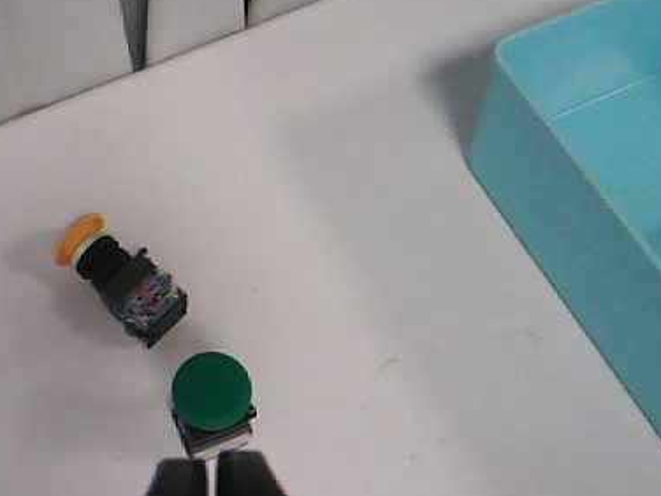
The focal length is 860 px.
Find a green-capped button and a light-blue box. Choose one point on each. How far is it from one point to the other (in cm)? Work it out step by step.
Green-capped button: at (211, 387), depth ≈ 41.2 cm
Light-blue box: at (639, 115), depth ≈ 56.0 cm
Gap in the image plane ≈ 31.5 cm
Depth gap = 56.0 − 41.2 = 14.8 cm
Distance = √(gap in the image plane² + depth gap²) = √(31.5² + 14.8²) = 34.8 cm
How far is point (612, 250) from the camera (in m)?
0.437
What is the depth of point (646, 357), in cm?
45.4
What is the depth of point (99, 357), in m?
0.499
